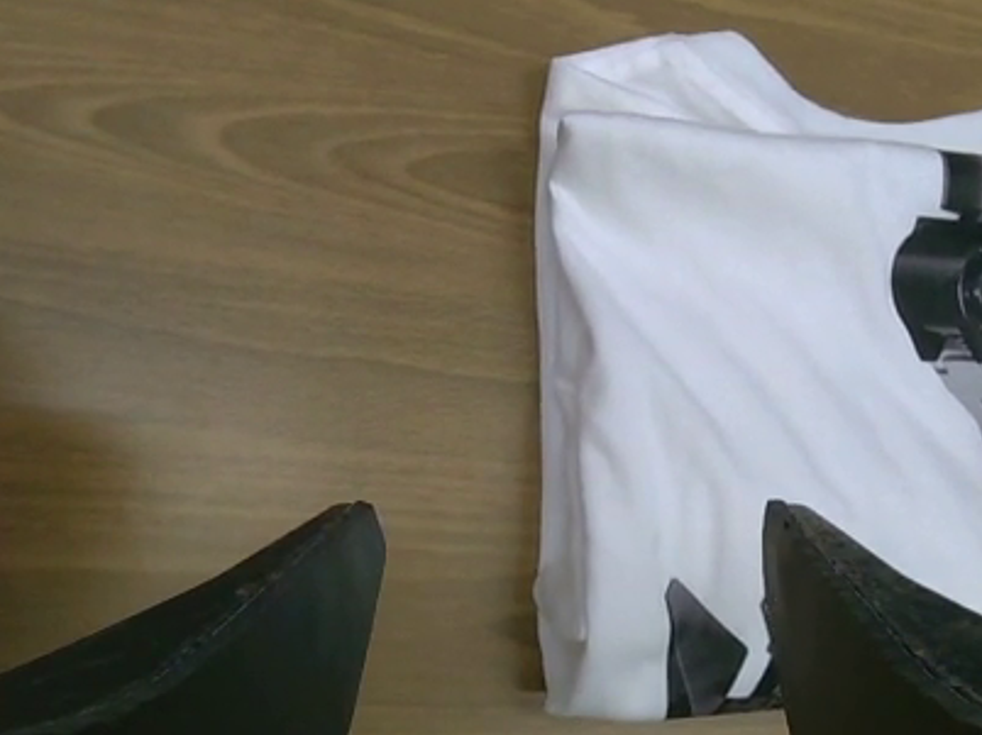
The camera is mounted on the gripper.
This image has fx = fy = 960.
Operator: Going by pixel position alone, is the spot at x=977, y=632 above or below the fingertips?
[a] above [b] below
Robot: b
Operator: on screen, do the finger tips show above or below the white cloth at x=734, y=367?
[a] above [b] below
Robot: b
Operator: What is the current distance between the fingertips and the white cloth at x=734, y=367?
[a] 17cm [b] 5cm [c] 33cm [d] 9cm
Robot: a
